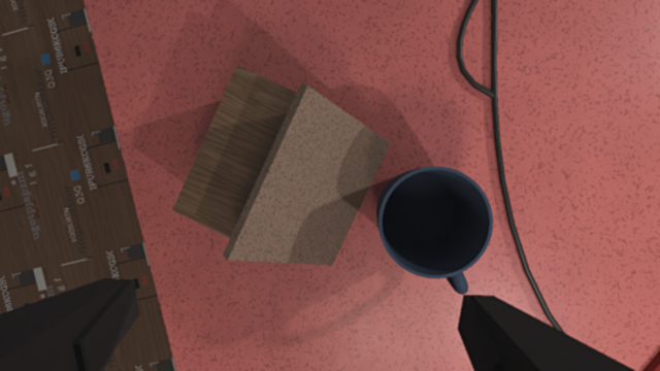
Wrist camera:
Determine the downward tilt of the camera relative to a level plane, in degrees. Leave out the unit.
86
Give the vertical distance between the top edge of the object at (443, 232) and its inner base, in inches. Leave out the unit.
3.9
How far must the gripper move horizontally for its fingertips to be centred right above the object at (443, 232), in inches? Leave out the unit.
3.0
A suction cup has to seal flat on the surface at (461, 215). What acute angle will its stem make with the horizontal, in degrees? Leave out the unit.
3
